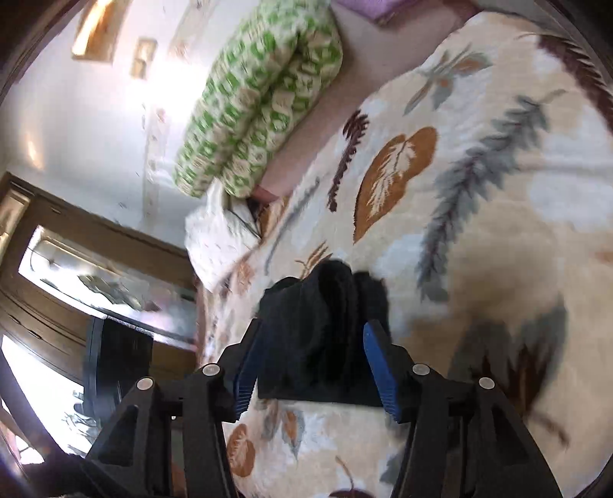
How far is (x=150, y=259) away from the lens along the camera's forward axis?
3.803 ft

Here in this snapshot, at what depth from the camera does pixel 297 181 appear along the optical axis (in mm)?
562

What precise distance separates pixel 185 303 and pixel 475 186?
1.412m

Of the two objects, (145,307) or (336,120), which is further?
(145,307)

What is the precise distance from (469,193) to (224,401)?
0.701 ft

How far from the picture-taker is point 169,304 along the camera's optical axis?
1159mm

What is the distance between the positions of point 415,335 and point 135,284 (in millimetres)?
1407

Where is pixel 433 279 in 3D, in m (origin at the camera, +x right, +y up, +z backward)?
(0.097, -0.013, -0.172)

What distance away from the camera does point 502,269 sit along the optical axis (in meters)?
0.121

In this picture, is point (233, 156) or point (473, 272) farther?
point (233, 156)

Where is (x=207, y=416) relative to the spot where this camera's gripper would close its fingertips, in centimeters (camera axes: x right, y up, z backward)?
(-3.1, -0.8, 7.6)

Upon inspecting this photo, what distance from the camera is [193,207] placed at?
1126mm

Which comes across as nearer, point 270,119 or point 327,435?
point 327,435

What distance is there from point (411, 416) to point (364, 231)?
0.229 metres

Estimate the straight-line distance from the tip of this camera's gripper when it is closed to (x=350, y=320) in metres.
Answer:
0.080

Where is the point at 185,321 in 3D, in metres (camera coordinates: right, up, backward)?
(-0.727, -0.330, -1.184)

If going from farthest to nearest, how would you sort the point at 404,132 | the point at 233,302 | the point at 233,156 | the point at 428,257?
the point at 233,302 > the point at 233,156 > the point at 404,132 > the point at 428,257

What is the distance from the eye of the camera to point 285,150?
48.8 cm

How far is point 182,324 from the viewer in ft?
3.817

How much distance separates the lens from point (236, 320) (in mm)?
566

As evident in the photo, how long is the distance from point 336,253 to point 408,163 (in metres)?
0.146

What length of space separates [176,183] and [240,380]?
55.3 centimetres

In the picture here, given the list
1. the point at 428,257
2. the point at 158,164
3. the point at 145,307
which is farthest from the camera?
the point at 145,307

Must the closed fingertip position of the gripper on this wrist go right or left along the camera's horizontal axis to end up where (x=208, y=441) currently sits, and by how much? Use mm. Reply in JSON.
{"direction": "left", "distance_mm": 28}

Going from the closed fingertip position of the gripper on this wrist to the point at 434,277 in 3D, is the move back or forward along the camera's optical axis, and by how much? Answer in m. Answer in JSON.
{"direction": "forward", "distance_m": 0.043}

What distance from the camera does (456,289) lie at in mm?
150

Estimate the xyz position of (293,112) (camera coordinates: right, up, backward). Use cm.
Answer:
(-3.5, 27.4, -36.5)
